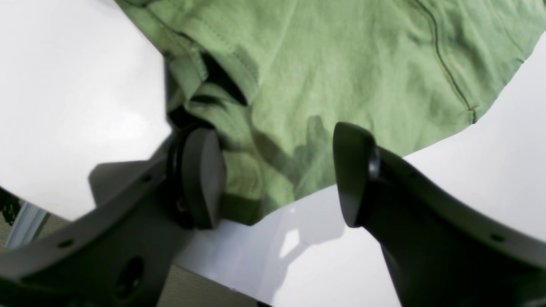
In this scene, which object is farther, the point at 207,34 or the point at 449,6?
the point at 449,6

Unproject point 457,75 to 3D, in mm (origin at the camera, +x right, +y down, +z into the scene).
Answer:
(107, -46, 141)

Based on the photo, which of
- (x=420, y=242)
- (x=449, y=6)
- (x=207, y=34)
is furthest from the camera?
(x=449, y=6)

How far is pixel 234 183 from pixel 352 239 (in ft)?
0.285

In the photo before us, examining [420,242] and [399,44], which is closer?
[420,242]

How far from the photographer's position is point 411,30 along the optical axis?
0.124m

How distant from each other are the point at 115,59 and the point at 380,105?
4.85 inches

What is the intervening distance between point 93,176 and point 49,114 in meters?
0.027

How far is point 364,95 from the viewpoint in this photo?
0.127 m

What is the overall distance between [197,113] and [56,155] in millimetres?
55

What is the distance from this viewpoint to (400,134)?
142 millimetres

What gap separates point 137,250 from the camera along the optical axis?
0.068m

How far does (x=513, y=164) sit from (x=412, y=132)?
0.111 meters

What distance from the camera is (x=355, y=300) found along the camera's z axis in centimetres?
17.5

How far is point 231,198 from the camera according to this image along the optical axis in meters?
0.117

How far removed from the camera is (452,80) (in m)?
0.141

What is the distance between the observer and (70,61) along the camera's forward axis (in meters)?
0.086

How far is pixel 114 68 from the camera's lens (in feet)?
0.299

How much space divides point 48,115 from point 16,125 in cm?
1.0

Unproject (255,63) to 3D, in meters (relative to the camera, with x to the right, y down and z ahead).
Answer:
(-0.007, -0.035, 0.097)

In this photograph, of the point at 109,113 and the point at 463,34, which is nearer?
the point at 109,113

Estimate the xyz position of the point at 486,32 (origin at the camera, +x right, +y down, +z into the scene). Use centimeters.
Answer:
(12.0, -6.8, 13.6)

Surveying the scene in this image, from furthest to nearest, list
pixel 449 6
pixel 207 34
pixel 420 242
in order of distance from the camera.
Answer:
pixel 449 6 → pixel 207 34 → pixel 420 242
